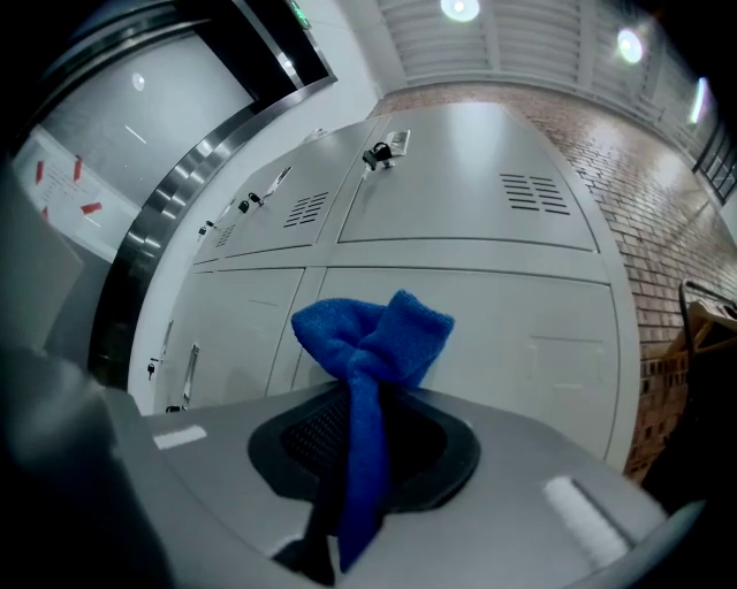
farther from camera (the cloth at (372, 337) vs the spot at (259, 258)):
spot at (259, 258)
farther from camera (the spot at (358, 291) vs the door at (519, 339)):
spot at (358, 291)
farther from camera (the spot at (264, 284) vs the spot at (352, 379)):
spot at (264, 284)
